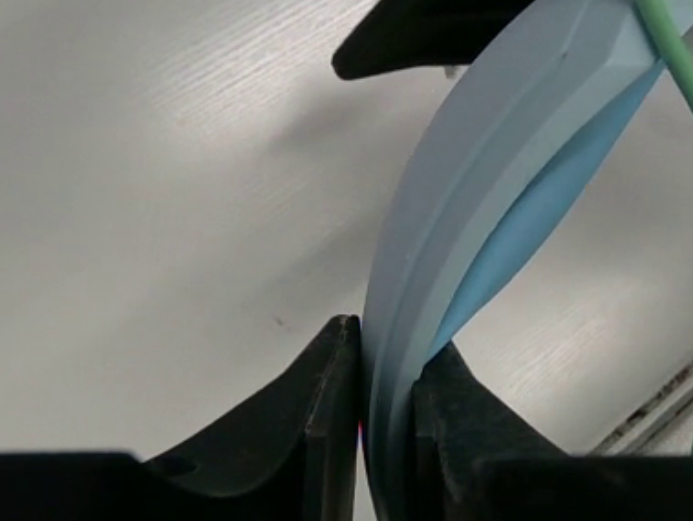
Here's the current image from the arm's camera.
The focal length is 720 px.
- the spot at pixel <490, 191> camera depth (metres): 0.106
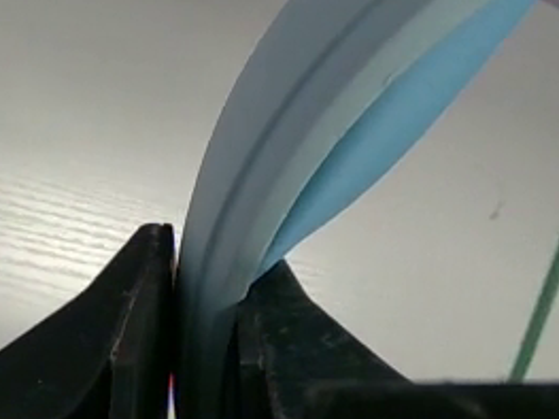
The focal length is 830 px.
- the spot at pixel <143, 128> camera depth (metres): 0.477
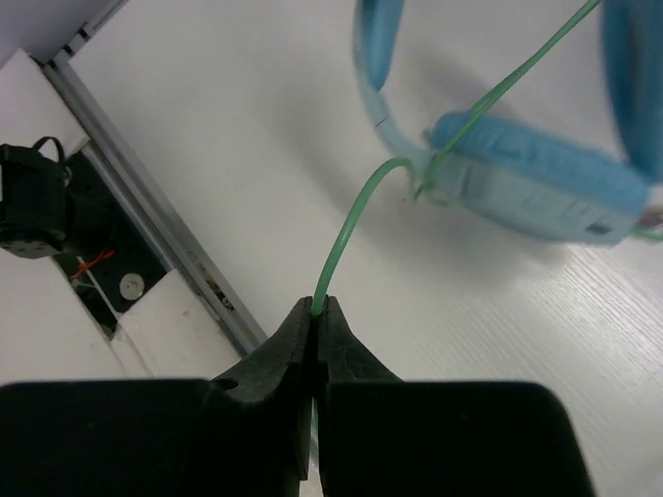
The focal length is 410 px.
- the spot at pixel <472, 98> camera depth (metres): 0.386
